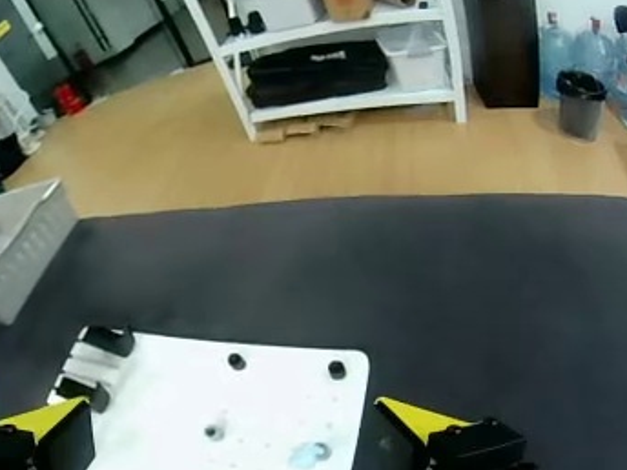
Say how far pixel (146, 121) is from pixel (316, 303). [feet]
Answer:
10.0 ft.
Check whether pixel (203, 159) lies at a greater depth than pixel (64, 33). (yes/no)
Answer:
No.
Pixel (146, 121) is how far from the camera, in feet?
Answer:
9.4 ft.
Pixel (239, 73) nearer to the lens than pixel (389, 412)? (yes/no)
Answer:
No.
Measure how far pixel (64, 33) and pixel (39, 155) are from each other. [feet]
Answer:
4.7 ft.
Work out how far pixel (316, 303) is from the camera's viewpoint. [feet]
Answer:
1.1 ft.
Compute the depth of pixel (39, 155) in camera coordinates. [feet]
Answer:
11.0 ft.
Distance from pixel (389, 412) to pixel (203, 159), in feet?
Answer:
7.2 ft.
